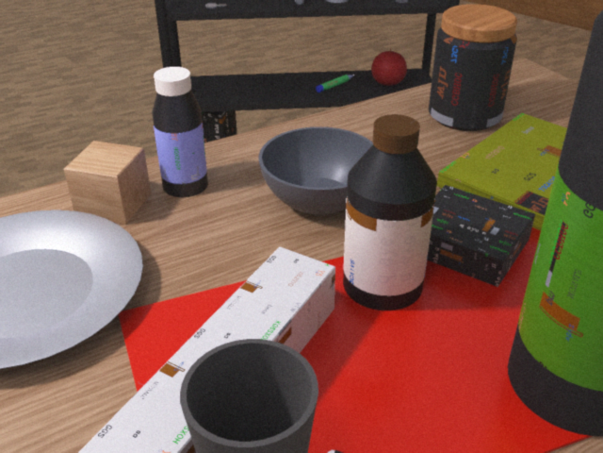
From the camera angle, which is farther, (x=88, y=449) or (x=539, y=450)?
(x=539, y=450)

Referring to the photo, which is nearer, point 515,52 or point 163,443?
point 163,443

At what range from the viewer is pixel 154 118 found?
23.27 inches

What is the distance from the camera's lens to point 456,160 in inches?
25.36

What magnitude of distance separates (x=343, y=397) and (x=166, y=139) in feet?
0.921

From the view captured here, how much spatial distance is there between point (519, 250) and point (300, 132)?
224mm

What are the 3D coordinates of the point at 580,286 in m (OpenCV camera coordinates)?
(0.147, 0.032, 0.362)

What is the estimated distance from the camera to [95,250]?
1.795 feet

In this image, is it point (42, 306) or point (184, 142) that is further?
point (184, 142)

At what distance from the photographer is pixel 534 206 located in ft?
1.915

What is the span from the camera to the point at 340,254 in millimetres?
560

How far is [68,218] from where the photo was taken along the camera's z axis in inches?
22.61

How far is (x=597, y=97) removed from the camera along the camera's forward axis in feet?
1.043

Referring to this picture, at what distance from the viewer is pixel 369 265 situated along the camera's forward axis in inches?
18.97

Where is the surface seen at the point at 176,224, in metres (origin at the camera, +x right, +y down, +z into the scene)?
(-0.108, -0.002, 0.595)

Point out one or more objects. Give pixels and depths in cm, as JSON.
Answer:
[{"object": "jar", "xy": [472, 66], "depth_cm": 68.0}, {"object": "bottle", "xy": [179, 134], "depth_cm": 59.0}]

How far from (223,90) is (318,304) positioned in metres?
1.233

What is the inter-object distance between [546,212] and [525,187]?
0.767 feet
